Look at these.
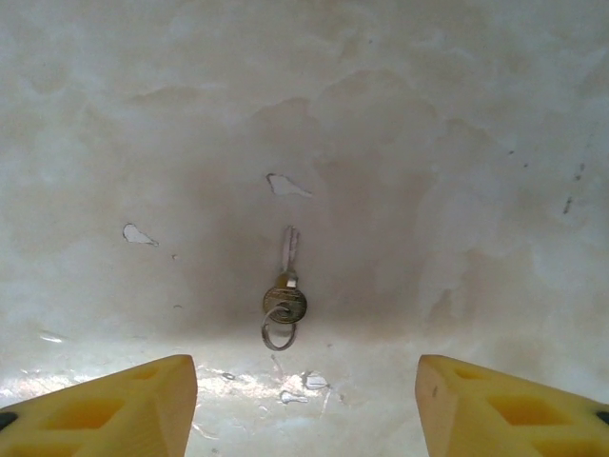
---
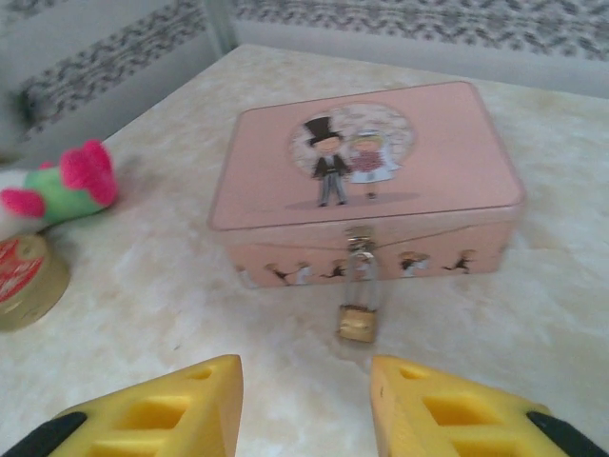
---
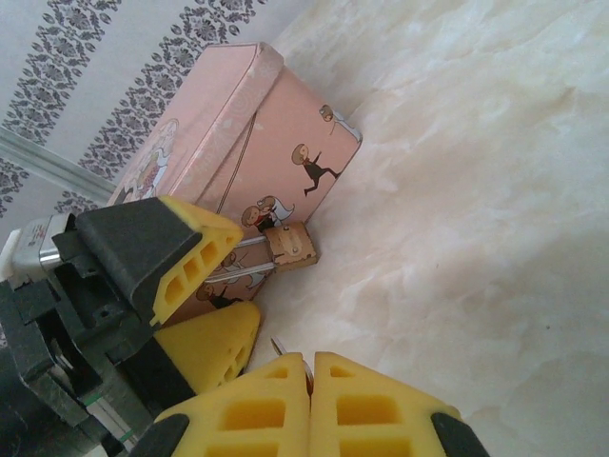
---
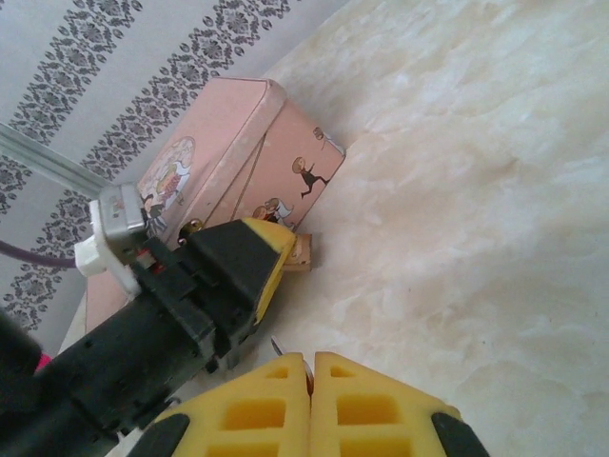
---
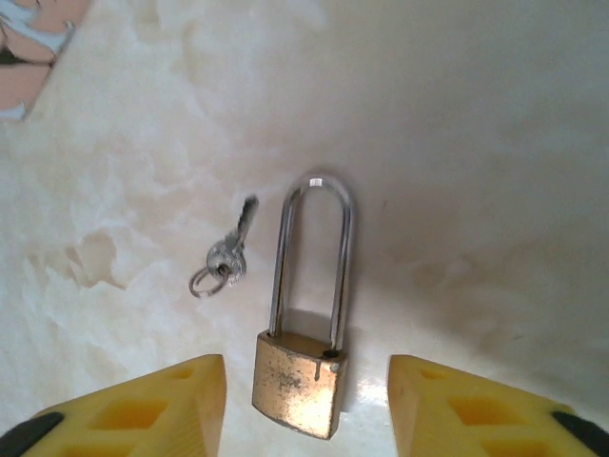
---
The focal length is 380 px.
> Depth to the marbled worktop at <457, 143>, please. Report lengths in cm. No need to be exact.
10
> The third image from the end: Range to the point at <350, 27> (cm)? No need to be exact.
34
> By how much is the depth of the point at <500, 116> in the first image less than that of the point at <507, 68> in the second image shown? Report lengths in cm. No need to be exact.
36
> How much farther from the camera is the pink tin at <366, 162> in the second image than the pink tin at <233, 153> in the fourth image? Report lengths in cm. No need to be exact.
6
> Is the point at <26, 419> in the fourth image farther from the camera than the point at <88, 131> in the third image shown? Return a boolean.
False
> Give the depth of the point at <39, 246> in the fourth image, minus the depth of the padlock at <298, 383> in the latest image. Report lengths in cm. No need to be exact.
61
